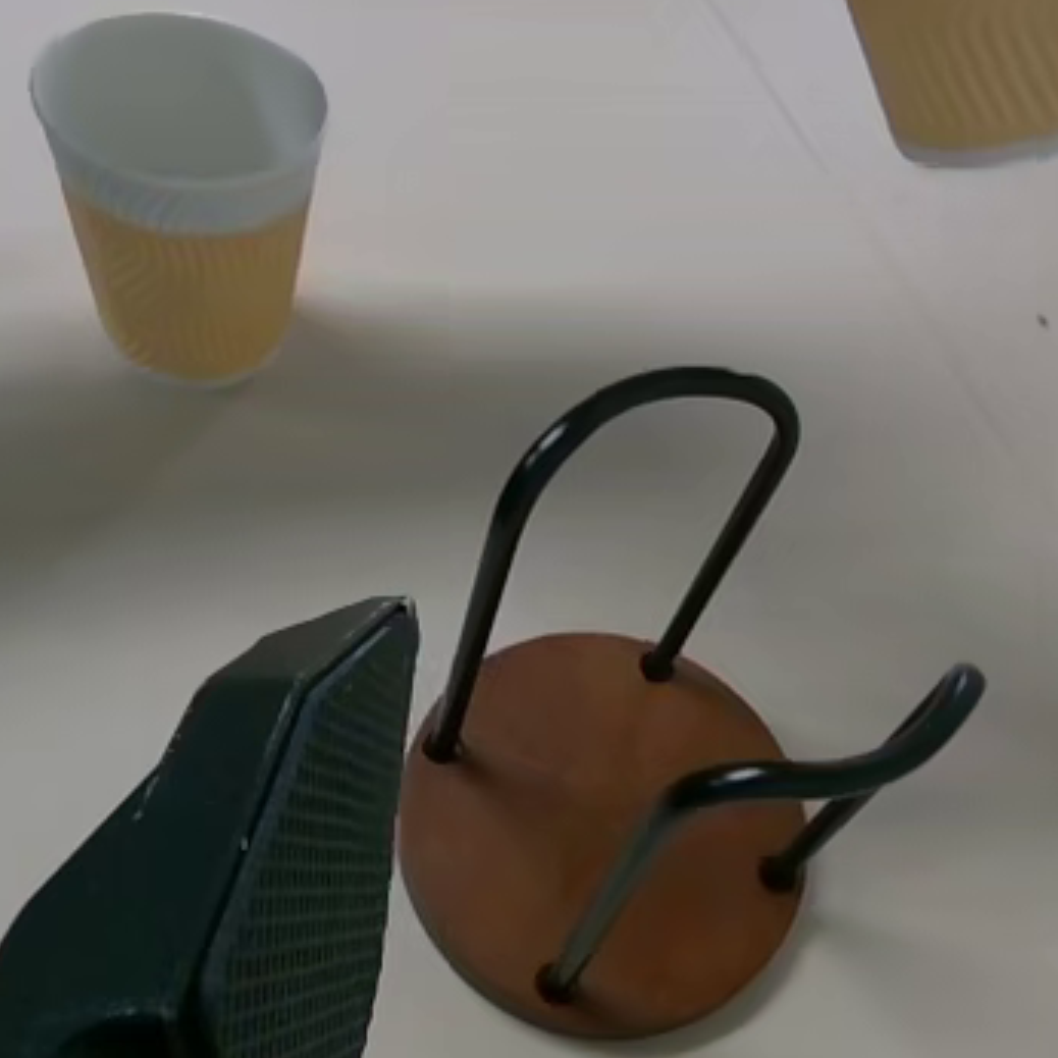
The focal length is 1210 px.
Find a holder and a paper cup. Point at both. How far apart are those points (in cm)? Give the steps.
Holder: at (606, 912), depth ~ 22.8 cm
Paper cup: at (188, 123), depth ~ 34.0 cm
Offset in the image plane ~ 22.1 cm
Depth offset = 34.0 - 22.8 = 11.2 cm
Straight-line distance = sqrt(offset in the image plane**2 + depth offset**2) = sqrt(22.1**2 + 11.2**2) = 24.8 cm
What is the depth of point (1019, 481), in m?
0.428
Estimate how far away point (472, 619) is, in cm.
24.8
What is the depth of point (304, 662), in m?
0.085
